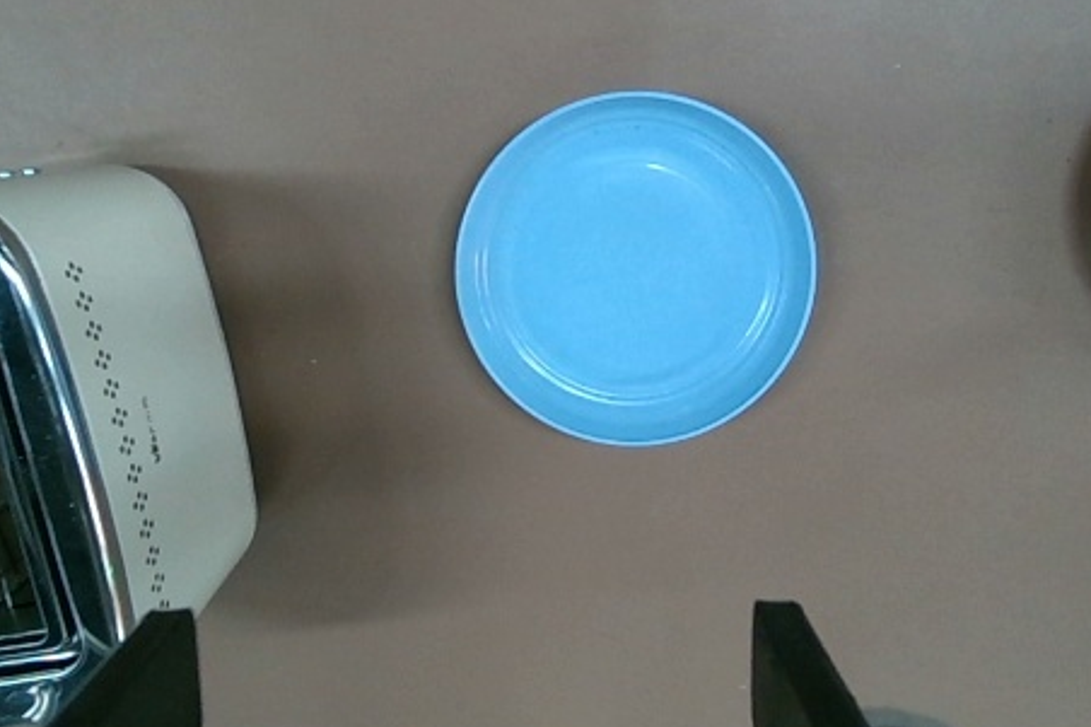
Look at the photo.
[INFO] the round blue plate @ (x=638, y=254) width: 198 millimeters
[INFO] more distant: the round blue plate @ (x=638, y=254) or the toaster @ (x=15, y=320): The round blue plate
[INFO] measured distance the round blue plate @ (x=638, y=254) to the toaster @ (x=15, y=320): 311 millimeters
